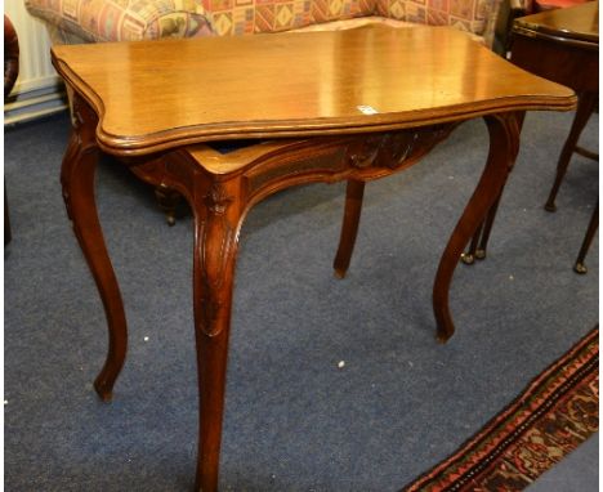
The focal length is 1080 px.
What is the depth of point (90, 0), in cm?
280.5
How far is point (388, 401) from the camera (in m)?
2.355
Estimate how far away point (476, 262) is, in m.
2.903
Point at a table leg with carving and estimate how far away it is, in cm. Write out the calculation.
Position in the image: (94, 237)
Edges: (74, 101), (110, 397)
Span in the image = √((110 − 74)² + (397 − 101)²) = 298 px
Real span ≈ 56.5 cm
Depth = focal length × real span ÷ span in the image = 1080 × 56.5 ÷ 298 = 204.8 cm
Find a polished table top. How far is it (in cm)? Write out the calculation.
Position in the image: (293, 84)
Edges: (80, 92), (563, 88)
Span in the image = √((563 − 80)² + (92 − 88)²) = 483 px
Real span ≈ 87.7 cm
Depth = focal length × real span ÷ span in the image = 1080 × 87.7 ÷ 483 = 196.1 cm
